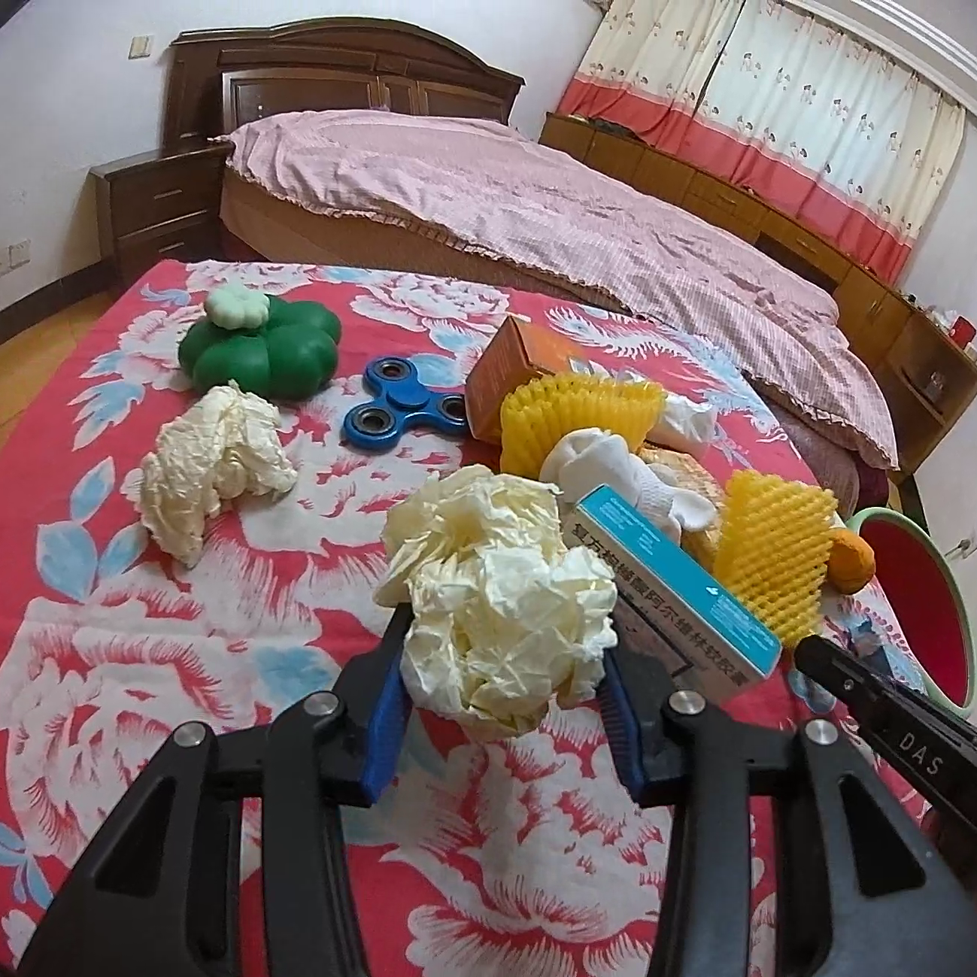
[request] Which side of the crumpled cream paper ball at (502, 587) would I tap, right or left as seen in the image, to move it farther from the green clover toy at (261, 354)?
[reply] Left.
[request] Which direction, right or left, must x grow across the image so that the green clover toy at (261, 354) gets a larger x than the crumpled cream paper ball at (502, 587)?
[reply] Left.
